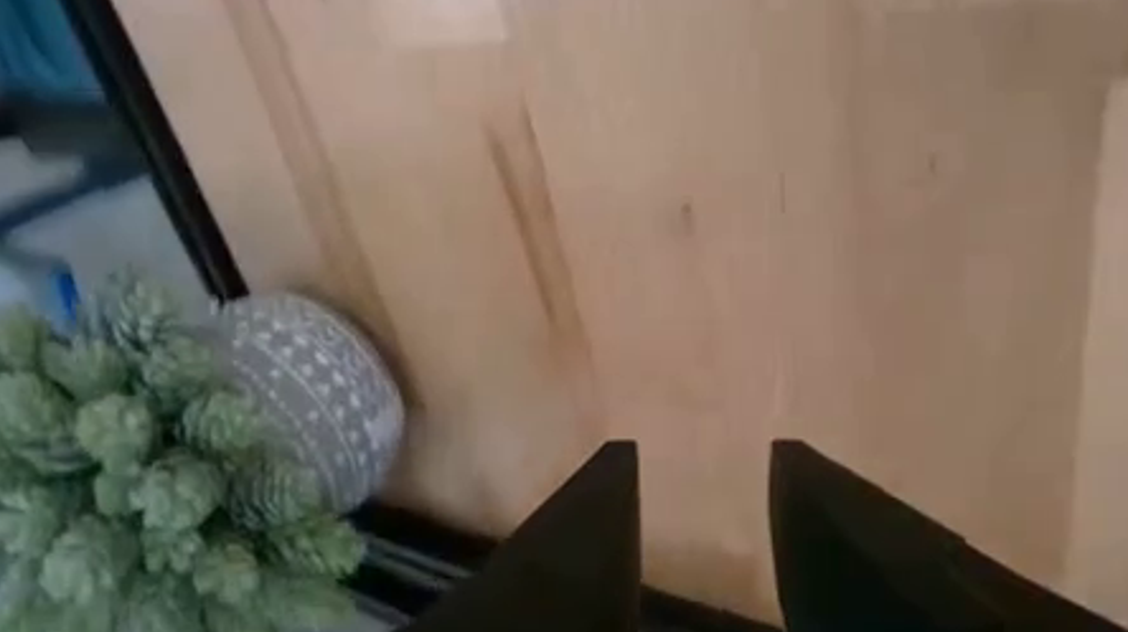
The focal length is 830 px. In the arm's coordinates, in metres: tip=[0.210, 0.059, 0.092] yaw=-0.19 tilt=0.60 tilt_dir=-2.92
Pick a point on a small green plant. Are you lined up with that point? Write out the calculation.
Small green plant: pixel (130, 473)
Where the gripper would land if lowered straight down: (927, 217)
Gap right in the image: about -0.192 m
Gap up in the image: about -0.092 m
Image right, in the arm's axes = (cos(yaw), sin(yaw)) = (cos(-0.19), sin(-0.19)) = (0.982, -0.189)
Image up, in the arm's axes = (-sin(yaw), cos(yaw)) = (0.189, 0.982)
Move = gap right * image right + gap up * image up = -0.192 * (0.982, -0.189) + (-0.092) * (0.189, 0.982) = (-0.206, -0.054) m
Target = tip + move = (0.210, 0.059) + (-0.206, -0.054) = (0.004, 0.005) m
Distance to move = sqrt((-0.206)^2 + (-0.054)^2) = 0.213 m
Lined up (within 0.02 m)? 0.213 >= 0.02, so no
